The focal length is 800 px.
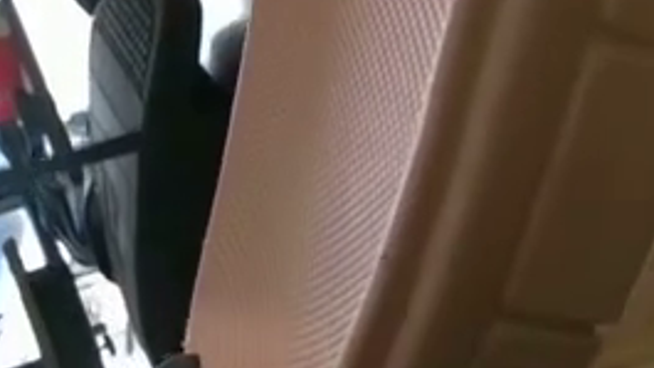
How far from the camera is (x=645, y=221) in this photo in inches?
2.52

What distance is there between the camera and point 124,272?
46.5 centimetres

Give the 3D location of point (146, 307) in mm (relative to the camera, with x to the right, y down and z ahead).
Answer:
(-105, 72, 454)

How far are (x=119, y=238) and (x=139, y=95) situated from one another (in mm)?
112

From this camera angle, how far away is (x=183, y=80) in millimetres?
378

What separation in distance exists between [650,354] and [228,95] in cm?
26.8

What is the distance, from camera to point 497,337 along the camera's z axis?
0.066 metres

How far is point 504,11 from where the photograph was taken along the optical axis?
5.6 centimetres

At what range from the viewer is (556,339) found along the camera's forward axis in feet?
0.220

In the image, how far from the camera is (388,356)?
6.6 cm

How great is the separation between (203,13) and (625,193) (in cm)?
33.7

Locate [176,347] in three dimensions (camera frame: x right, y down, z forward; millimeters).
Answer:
(-93, 100, 482)

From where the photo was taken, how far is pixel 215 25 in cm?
40.2

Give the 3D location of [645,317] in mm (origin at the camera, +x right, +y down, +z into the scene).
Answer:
(73, 31, 189)

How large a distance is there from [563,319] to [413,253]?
0.014 meters

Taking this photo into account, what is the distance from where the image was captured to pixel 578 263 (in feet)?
0.211
